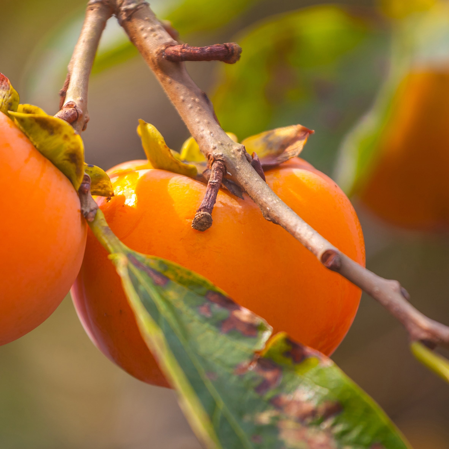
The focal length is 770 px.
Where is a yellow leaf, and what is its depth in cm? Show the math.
Pixel: (54, 142)
Edges: (22, 112), (83, 175)
Size in pixels = √((83 − 22)² + (175 − 112)²) = 88 px
Real size ≈ 2.0 cm
Depth = focal length × real size / size in pixels = 770 × 2.0 / 88 = 17.5 cm
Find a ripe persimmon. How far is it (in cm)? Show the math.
Pixel: (221, 256)
Edges: (82, 263), (363, 249)
Size in pixels = √((363 − 82)² + (263 − 249)²) = 281 px
Real size ≈ 7.0 cm
Depth = focal length × real size / size in pixels = 770 × 7.0 / 281 = 19.2 cm
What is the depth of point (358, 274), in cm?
16.0
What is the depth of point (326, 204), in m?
0.198
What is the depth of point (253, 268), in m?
0.185
